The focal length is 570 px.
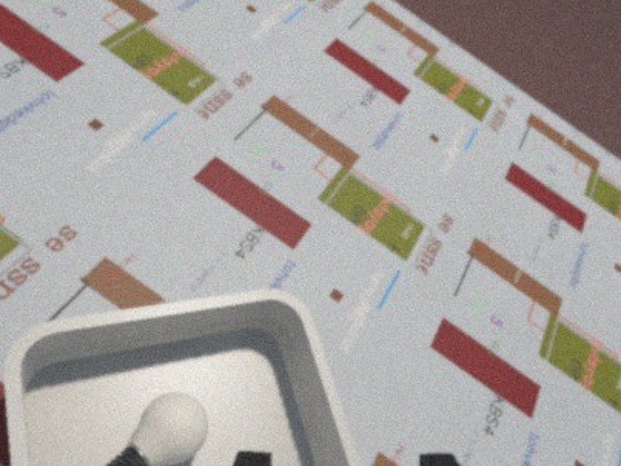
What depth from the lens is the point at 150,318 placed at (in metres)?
0.25

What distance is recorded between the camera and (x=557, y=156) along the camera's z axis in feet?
1.60

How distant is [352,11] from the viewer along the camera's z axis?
1.614ft

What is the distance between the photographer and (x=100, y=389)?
26.0cm

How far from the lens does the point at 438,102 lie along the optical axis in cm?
46.8

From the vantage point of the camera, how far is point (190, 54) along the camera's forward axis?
0.40 m

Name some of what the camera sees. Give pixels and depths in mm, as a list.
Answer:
- bulb (161, 438): 233 mm
- tray (247, 406): 279 mm

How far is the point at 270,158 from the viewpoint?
372mm

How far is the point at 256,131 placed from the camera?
14.96 inches
